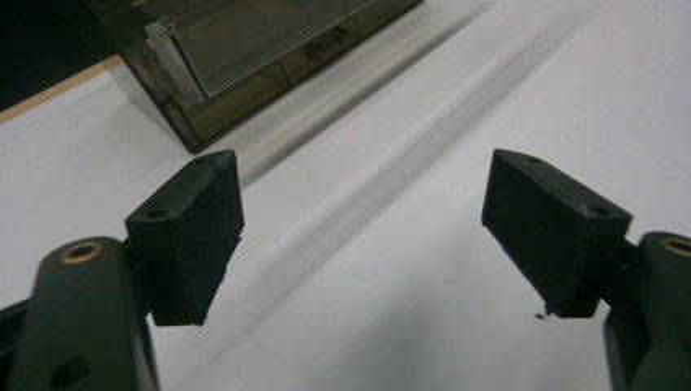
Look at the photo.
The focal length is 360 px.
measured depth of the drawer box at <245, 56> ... 0.137 m
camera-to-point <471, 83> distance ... 0.221 m
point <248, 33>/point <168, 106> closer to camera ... Point <248, 33>
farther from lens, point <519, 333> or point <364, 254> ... Point <364, 254>
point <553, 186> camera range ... 0.084 m
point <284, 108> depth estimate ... 0.242 m
